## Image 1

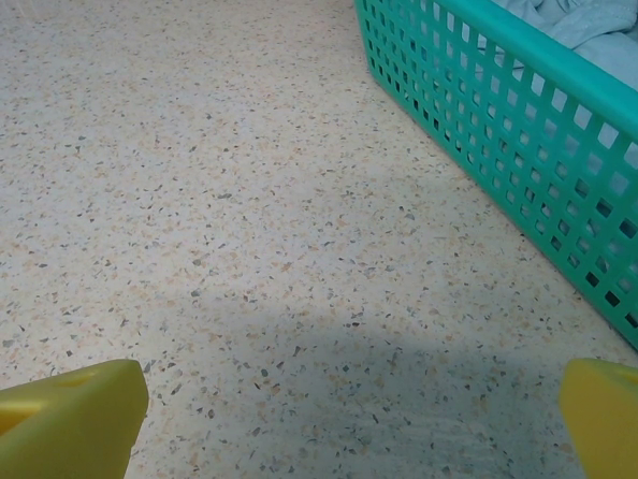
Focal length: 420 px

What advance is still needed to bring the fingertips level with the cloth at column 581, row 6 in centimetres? 23.2 centimetres
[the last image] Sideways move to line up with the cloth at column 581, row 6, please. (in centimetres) right by 14.8 centimetres
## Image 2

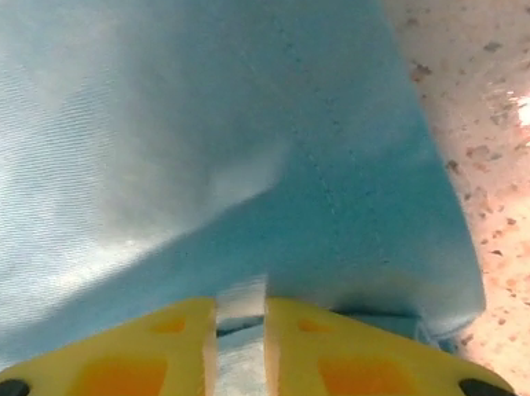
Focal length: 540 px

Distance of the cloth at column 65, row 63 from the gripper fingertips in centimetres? 5.5 centimetres
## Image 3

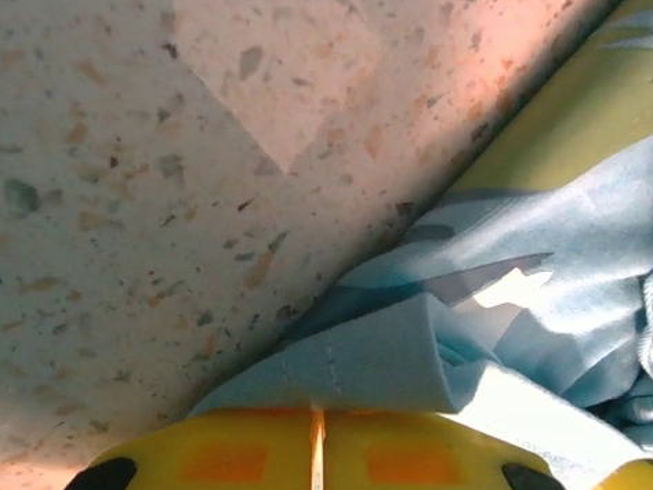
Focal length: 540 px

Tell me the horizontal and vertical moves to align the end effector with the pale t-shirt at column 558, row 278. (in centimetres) right by 4.7 centimetres, then up by 1.3 centimetres
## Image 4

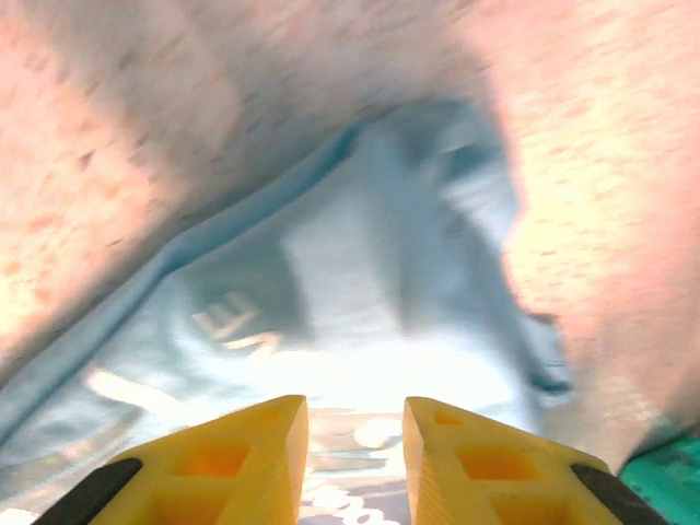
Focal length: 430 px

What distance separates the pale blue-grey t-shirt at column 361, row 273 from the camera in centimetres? 14.0 centimetres
